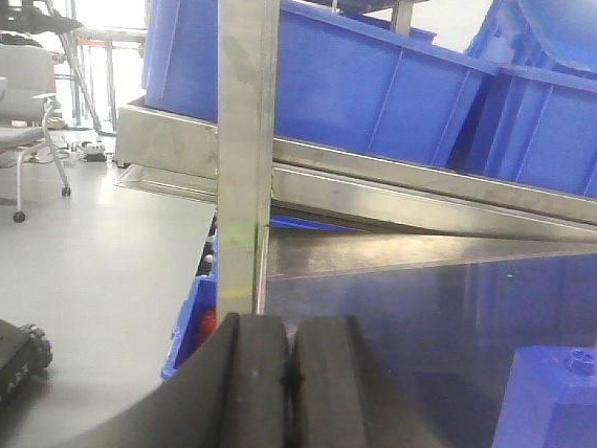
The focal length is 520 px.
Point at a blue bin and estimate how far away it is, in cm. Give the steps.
Position in the image: (551, 128)
Edge pixels: (544, 186), (566, 76)
Apparent span = sqrt((566 - 544)^2 + (186 - 76)^2) = 112 px
Actual span ≈ 14.4 cm
Distance = focal length * actual span / apparent span = 520 * 14.4 / 112 = 66.9 cm
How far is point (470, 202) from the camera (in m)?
0.667
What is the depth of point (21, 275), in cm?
191.3
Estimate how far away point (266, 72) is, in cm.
56.9
